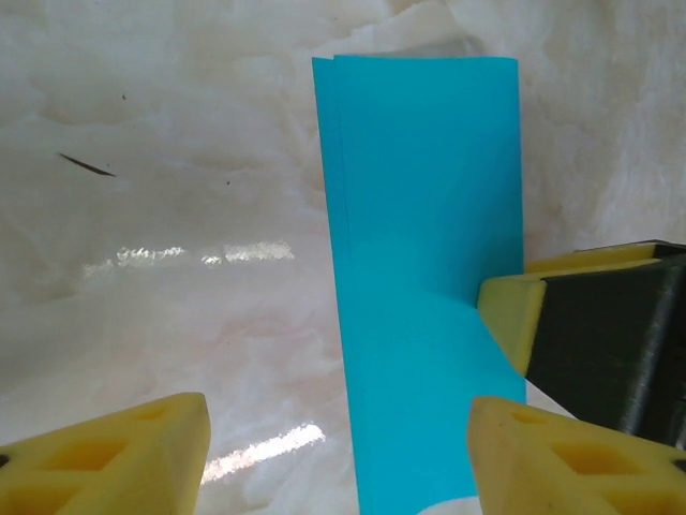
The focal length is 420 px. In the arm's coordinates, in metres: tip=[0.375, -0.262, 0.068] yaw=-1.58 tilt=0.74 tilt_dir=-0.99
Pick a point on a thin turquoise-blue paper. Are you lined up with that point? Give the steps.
Thin turquoise-blue paper: pixel (420, 133)
Spot straight below the gripper: (242, 359)
Offset right in the image ≈ 0.075 m
Offset up in the image ≈ 0.081 m
Image right, in the arm's axes = (cos(yaw), sin(yaw)) = (cos(-1.58), sin(-1.58)) = (-0.009, -1.000)
Image up, in the arm's axes = (-sin(yaw), cos(yaw)) = (1.000, -0.009)
Move = offset right * image right + offset up * image up = 0.075 * (-0.009, -1.000) + 0.081 * (1.000, -0.009) = (0.080, -0.076) m
Goal = tip + move = (0.375, -0.262) + (0.080, -0.076) = (0.455, -0.338) m
Distance to move = sqrt(0.080^2 + (-0.076)^2) = 0.110 m
Lined up (within 0.02 m)? 0.110 >= 0.02, so no
